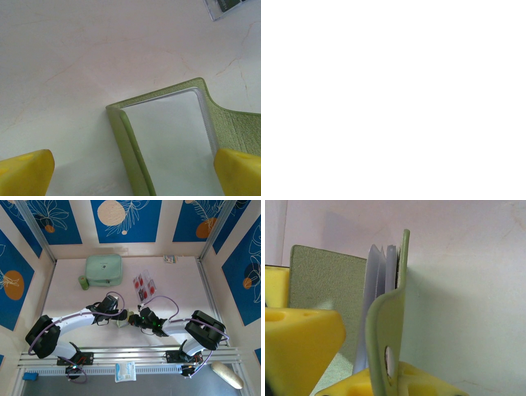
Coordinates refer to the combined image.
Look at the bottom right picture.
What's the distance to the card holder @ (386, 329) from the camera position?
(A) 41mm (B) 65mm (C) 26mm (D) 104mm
(B) 65mm
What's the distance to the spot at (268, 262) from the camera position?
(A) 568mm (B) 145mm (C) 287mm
(A) 568mm
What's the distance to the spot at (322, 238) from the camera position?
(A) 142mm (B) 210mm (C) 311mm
(C) 311mm
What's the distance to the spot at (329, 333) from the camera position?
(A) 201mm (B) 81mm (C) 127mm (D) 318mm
(B) 81mm
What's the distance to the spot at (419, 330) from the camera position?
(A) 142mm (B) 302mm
(A) 142mm
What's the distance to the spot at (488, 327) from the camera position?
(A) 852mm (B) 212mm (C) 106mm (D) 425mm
(C) 106mm
